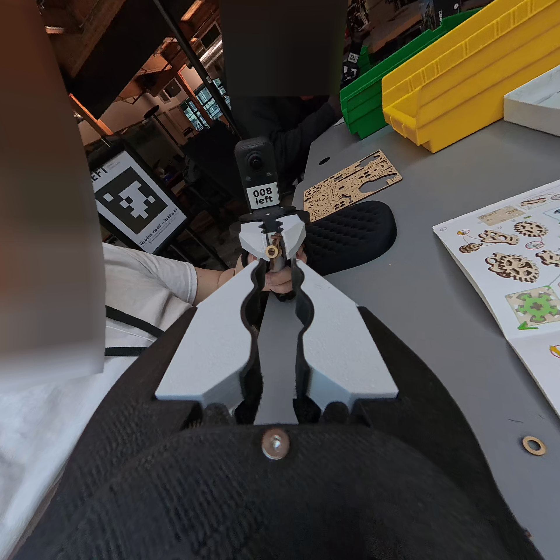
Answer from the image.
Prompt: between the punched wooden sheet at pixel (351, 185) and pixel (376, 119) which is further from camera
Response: pixel (376, 119)

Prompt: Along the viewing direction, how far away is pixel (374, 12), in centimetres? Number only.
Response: 451.9

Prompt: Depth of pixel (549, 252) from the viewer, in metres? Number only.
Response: 0.177

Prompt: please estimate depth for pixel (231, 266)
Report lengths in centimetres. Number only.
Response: 230.6

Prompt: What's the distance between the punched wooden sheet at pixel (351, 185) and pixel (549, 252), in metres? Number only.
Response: 0.331

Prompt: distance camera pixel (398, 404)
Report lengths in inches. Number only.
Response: 2.4

